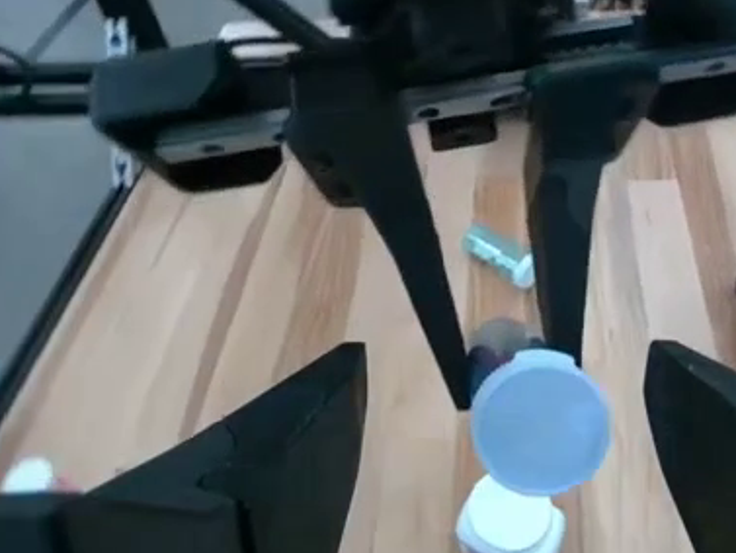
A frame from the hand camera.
The surface at (615, 364) is at a depth of 42 centimetres.
Depth-wise, the surface at (164, 409) exceeds the surface at (531, 98) by 31 centimetres.
The estimated distance from the surface at (598, 49) to the surface at (164, 409) is 40 centimetres.
The surface at (196, 471) lies at roughly 7 centimetres from the camera.
Relative to the camera, the surface at (77, 247) sits at a depth of 58 centimetres.
The surface at (531, 98) and the surface at (77, 247) sit about 52 centimetres from each other.
